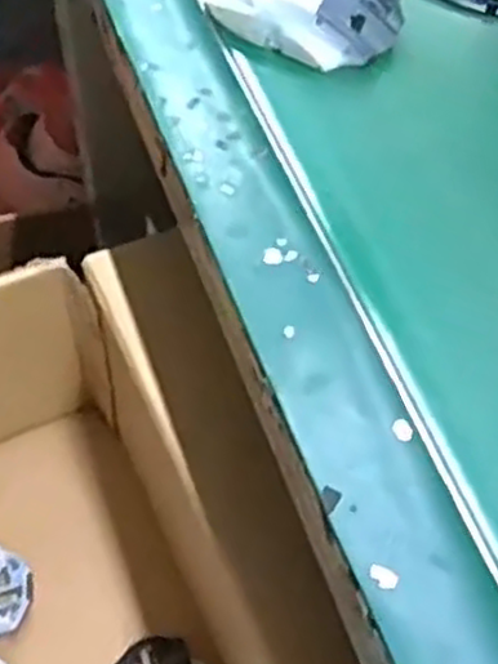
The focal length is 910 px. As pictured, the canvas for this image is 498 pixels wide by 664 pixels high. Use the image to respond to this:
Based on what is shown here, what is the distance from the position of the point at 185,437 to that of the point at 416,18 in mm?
277

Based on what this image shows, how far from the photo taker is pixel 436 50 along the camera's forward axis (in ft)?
1.666

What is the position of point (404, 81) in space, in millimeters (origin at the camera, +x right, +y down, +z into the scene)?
(86, -139, 498)

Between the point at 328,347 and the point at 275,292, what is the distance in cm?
3.6

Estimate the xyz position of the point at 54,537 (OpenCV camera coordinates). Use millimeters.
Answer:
(-149, 157, 710)

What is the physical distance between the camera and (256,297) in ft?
1.366

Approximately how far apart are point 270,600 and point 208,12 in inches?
13.06

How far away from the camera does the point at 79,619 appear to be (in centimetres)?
68.1

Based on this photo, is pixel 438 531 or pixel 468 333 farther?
pixel 468 333

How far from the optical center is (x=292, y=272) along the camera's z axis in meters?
0.424

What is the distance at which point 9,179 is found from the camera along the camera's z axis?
109.7 centimetres

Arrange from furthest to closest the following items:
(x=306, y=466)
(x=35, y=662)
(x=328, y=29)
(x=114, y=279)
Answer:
(x=35, y=662)
(x=114, y=279)
(x=328, y=29)
(x=306, y=466)

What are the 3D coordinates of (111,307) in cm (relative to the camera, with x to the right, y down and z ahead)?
(-8.6, -1.6, 57.5)

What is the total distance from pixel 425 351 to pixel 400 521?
0.086m

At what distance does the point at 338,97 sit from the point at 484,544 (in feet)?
0.841

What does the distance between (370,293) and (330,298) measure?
0.021m

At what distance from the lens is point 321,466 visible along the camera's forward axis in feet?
1.239

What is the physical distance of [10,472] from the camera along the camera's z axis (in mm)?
729

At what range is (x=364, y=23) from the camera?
1.601 feet

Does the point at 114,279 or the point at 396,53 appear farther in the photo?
the point at 114,279

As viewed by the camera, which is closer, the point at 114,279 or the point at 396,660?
the point at 396,660

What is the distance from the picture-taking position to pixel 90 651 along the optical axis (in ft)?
2.194

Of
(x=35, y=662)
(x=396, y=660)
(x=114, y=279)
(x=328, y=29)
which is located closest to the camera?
(x=396, y=660)
